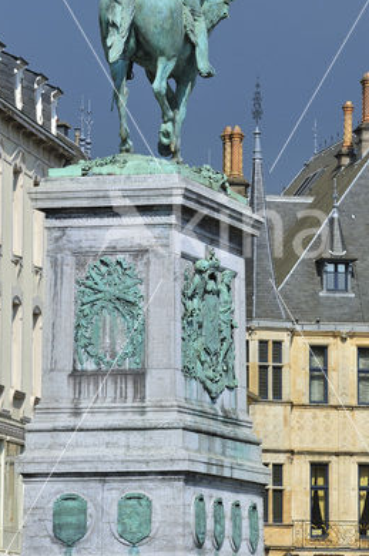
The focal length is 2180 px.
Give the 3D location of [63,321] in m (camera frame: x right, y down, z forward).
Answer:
(-1.24, 0.45, 22.37)

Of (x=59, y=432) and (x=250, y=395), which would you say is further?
(x=250, y=395)

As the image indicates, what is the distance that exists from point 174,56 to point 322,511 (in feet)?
140

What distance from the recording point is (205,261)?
22.8 meters

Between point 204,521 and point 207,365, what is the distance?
1723mm

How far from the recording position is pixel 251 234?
79.9 ft

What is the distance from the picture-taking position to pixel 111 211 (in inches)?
882

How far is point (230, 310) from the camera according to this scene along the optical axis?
2343cm

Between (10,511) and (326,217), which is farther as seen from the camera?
(326,217)

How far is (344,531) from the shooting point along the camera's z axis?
64263 mm

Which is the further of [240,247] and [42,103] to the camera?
[42,103]

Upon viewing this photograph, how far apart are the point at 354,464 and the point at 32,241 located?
13.1 m

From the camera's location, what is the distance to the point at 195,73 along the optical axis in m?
24.1

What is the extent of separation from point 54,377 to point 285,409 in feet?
141

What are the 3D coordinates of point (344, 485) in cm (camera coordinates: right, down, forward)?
(475, 617, 6486)

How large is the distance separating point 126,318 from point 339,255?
44.2 m

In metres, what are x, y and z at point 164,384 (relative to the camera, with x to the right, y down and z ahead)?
(-0.20, 1.06, 21.83)

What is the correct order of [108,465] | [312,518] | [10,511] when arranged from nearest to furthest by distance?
[108,465]
[10,511]
[312,518]

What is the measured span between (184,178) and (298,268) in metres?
44.2

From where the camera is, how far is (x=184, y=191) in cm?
2216

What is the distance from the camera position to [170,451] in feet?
70.4

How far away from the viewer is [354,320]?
65.4 metres

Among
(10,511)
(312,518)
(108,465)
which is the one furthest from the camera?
(312,518)
